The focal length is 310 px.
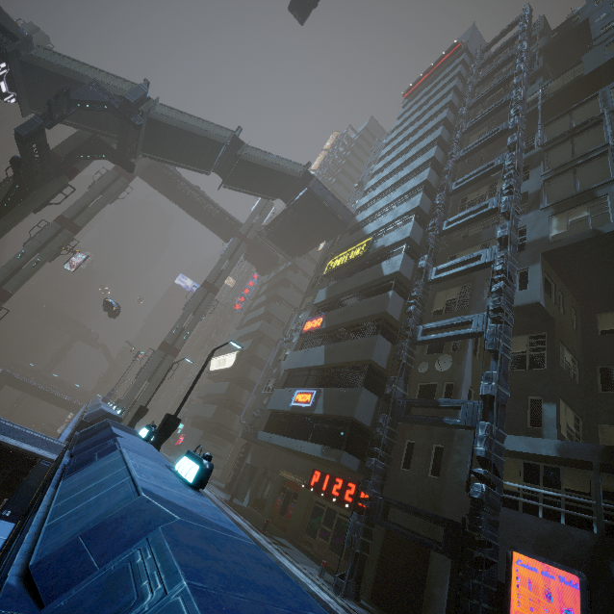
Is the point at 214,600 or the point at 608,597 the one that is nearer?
the point at 214,600

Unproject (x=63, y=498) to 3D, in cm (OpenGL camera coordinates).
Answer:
(-327, -256, -414)

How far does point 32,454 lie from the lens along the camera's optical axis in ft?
37.5

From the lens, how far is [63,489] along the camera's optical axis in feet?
14.9

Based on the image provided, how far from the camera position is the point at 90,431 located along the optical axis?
10.0m

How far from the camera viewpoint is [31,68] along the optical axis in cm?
1951

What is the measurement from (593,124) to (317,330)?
19.9 metres

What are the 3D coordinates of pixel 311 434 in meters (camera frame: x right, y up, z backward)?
(0.24, -6.70, -16.21)

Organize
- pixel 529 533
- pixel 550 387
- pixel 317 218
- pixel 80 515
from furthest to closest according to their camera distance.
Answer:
pixel 317 218, pixel 550 387, pixel 529 533, pixel 80 515

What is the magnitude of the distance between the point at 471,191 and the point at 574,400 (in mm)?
15580

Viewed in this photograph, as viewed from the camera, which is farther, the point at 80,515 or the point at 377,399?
the point at 377,399

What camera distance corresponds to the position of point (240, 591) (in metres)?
1.91

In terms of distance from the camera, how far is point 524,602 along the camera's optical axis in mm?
8847

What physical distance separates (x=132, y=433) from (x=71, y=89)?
24.3m

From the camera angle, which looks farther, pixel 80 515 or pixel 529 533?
pixel 529 533

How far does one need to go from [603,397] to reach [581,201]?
9217 millimetres

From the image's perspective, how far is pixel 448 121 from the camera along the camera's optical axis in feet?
88.8

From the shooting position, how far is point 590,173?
1561cm

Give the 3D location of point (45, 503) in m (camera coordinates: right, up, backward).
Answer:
(-3.61, -2.72, -4.27)

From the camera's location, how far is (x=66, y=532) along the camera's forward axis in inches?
118

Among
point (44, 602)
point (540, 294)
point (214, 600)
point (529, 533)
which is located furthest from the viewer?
point (540, 294)

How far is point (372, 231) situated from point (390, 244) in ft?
13.4

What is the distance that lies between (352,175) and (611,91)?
43.6 meters
